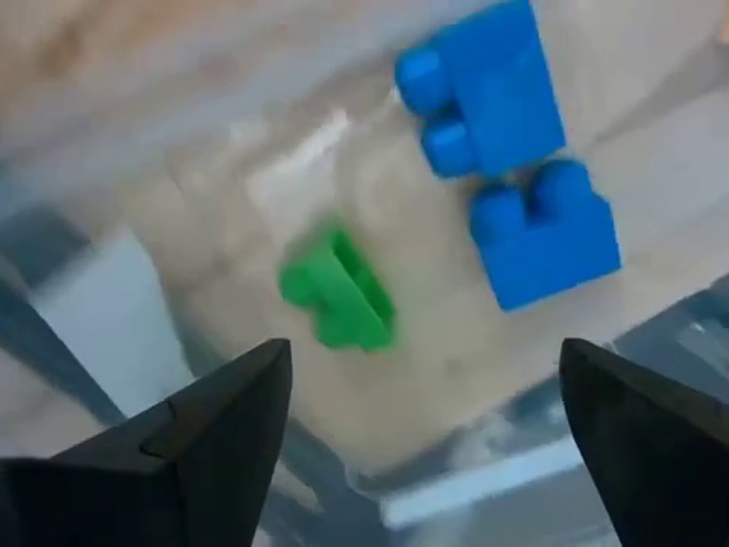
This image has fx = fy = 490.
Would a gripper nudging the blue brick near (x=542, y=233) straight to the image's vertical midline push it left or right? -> left
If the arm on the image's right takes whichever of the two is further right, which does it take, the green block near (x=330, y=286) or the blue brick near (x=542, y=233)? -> the blue brick
